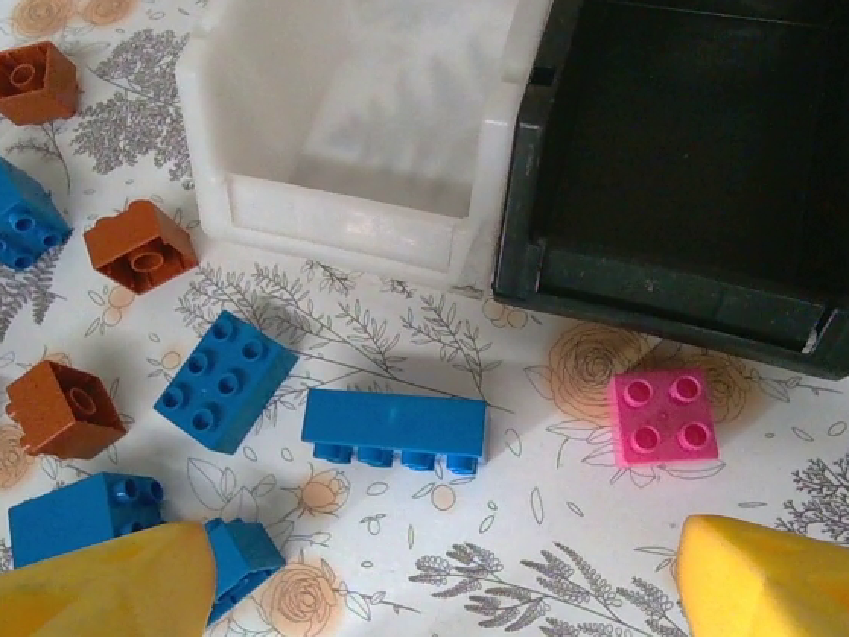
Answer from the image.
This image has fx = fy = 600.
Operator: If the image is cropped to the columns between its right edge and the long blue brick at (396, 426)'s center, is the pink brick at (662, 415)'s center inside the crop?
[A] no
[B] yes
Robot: B
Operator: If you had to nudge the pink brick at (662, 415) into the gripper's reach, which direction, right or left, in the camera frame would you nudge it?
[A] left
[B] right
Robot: A
